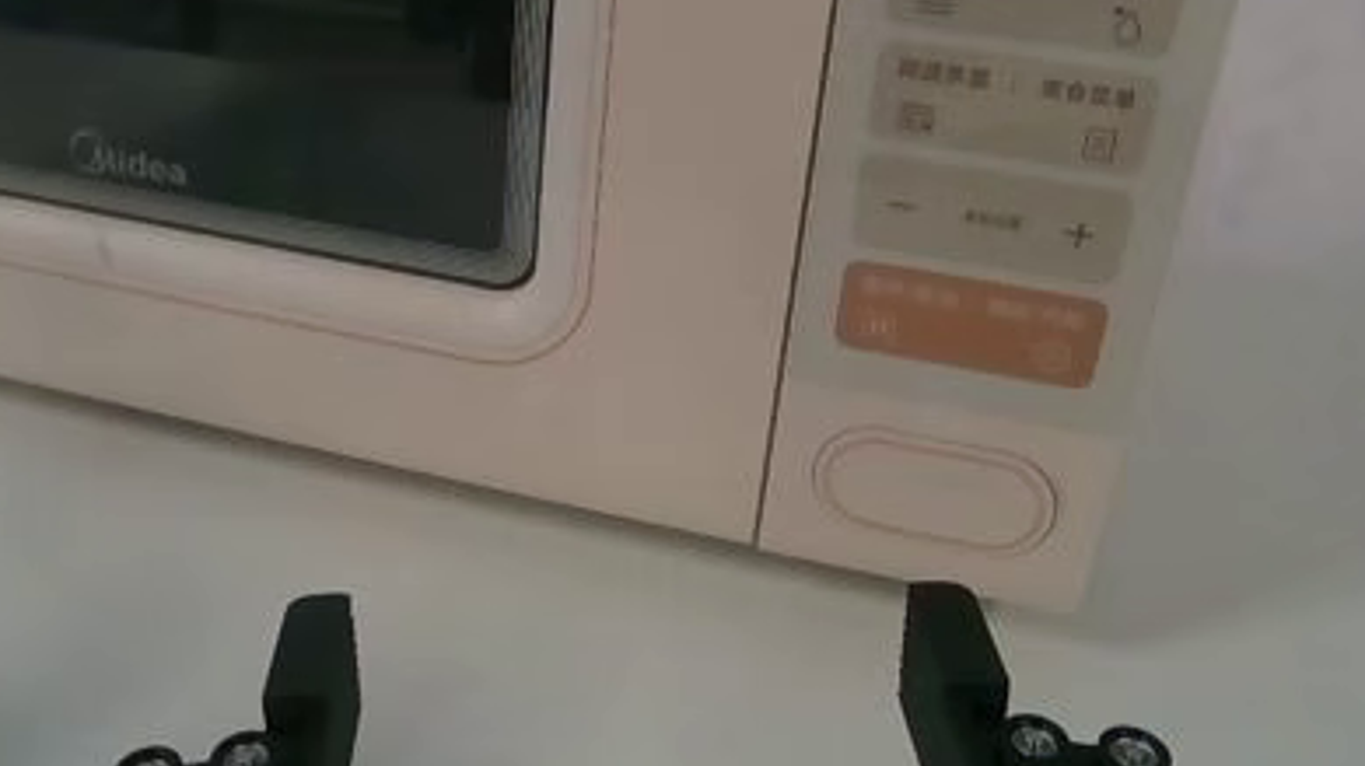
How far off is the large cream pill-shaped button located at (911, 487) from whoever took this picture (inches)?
13.2 in

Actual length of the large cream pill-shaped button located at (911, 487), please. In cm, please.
5.7 cm

